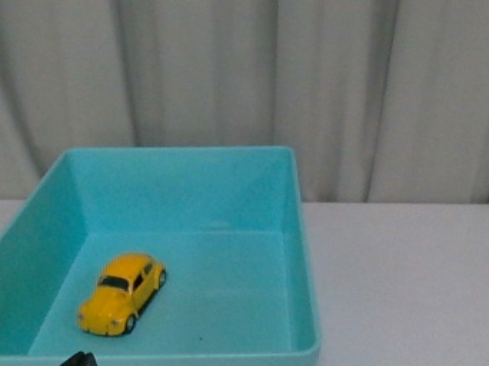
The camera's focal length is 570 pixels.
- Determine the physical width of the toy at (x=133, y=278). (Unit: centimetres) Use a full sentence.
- Side to side, the width of the toy at (x=133, y=278) is about 5 centimetres.
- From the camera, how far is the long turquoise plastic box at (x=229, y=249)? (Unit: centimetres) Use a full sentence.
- Measured from the camera, the long turquoise plastic box at (x=229, y=249) is 61 centimetres away.
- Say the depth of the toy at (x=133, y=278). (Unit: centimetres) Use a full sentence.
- The distance between the lens and the toy at (x=133, y=278) is 48 centimetres.
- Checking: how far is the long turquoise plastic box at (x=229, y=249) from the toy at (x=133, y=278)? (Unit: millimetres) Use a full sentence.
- A straight line from the long turquoise plastic box at (x=229, y=249) to the toy at (x=133, y=278) would be 146 millimetres long.
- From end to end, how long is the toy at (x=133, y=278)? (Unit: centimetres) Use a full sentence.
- The estimate for the length of the toy at (x=133, y=278) is 8 centimetres.
